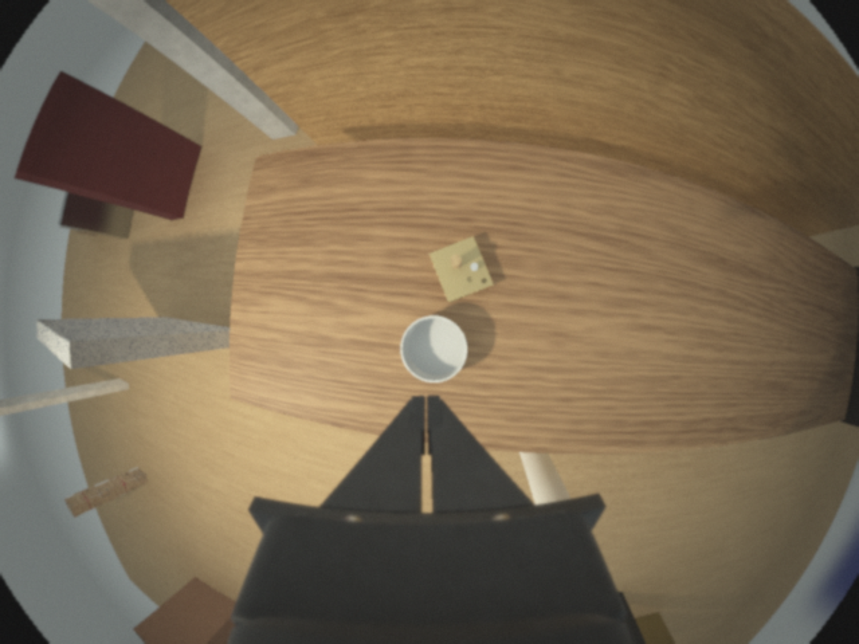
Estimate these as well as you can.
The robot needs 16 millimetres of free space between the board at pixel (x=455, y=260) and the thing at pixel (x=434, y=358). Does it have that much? yep
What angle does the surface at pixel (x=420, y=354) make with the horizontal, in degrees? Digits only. 0
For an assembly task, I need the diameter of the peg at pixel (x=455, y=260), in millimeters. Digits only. 15
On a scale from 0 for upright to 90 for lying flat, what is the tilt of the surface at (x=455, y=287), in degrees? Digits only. 90
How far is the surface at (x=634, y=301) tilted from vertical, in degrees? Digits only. 90
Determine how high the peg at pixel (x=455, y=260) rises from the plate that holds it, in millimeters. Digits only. 30
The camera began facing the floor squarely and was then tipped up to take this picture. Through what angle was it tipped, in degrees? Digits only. 8
